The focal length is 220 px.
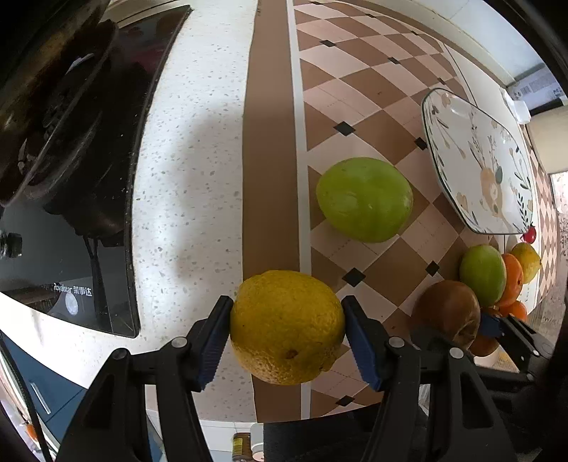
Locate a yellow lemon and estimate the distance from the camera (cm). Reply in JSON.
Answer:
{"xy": [288, 327], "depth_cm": 9.1}

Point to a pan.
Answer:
(60, 117)

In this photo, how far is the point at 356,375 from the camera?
6.31 inches

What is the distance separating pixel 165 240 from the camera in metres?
0.146

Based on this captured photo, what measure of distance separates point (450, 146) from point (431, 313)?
16.8 centimetres

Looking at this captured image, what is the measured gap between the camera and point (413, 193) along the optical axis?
0.166 metres

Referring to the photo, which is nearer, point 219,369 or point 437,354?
point 437,354

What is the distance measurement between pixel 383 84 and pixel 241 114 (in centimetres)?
15.0

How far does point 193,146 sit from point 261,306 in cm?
13.1

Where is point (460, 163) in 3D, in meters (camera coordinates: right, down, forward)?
(0.187, -0.084, 0.165)

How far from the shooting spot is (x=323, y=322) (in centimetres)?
9.6

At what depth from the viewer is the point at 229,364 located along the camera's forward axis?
0.149 metres

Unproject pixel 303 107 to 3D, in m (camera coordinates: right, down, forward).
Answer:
(0.015, -0.112, 0.156)

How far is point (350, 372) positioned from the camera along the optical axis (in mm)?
160

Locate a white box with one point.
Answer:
(536,85)

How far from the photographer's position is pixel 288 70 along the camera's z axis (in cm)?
15.5

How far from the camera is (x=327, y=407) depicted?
15.8 centimetres

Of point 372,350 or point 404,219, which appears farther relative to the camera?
point 404,219

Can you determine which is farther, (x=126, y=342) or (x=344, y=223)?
(x=126, y=342)

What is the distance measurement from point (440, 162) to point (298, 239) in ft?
0.517
